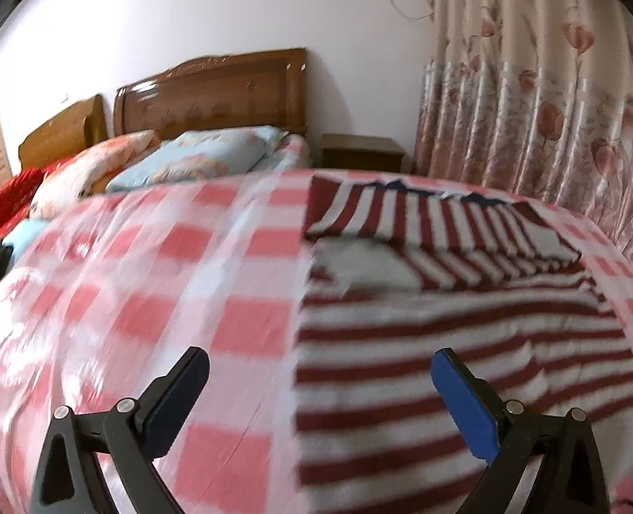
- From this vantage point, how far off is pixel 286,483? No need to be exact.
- It's about 0.11 m away.
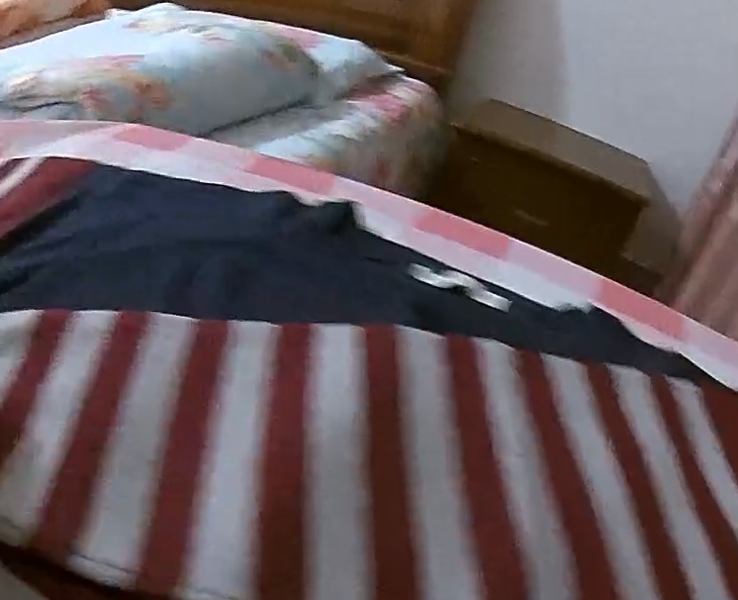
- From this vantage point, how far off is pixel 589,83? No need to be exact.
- It's about 1.52 m away.
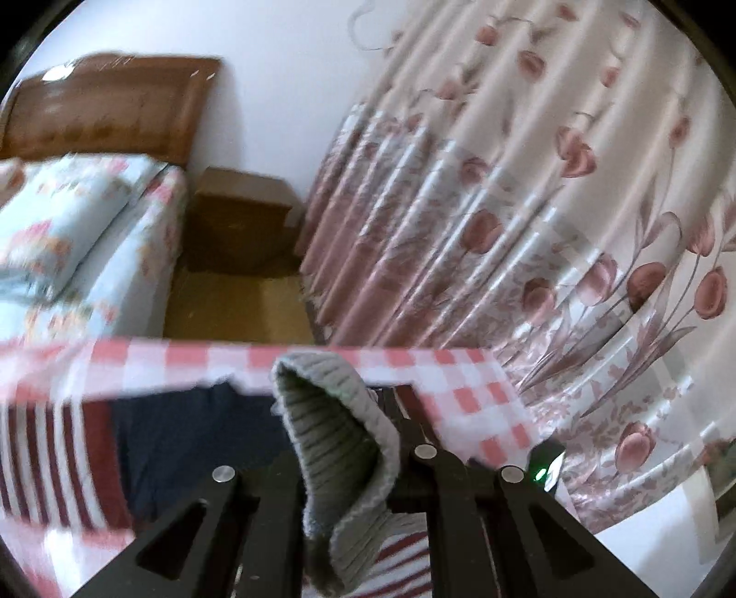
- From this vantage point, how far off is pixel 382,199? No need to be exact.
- It's about 0.89 m away.
